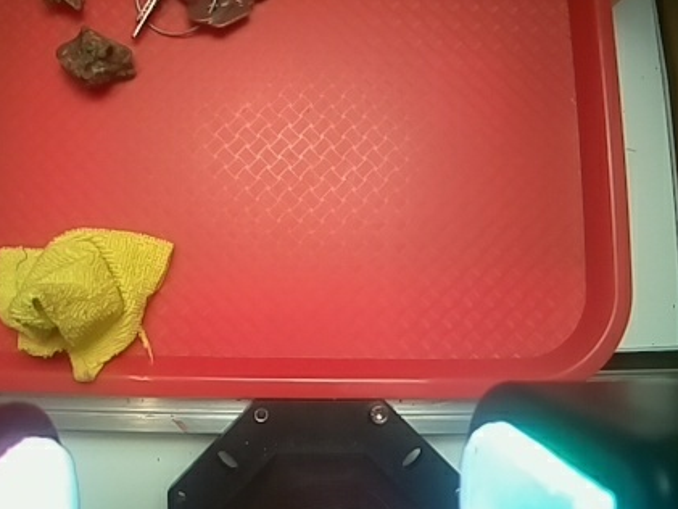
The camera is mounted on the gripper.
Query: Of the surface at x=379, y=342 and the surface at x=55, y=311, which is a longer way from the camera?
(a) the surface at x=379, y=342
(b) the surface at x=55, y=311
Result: (a)
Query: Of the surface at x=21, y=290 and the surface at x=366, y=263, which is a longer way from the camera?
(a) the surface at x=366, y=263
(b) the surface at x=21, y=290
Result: (a)
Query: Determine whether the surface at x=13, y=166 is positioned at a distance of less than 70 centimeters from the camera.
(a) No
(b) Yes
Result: (b)
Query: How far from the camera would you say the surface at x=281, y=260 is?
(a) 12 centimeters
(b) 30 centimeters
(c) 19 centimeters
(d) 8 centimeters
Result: (b)
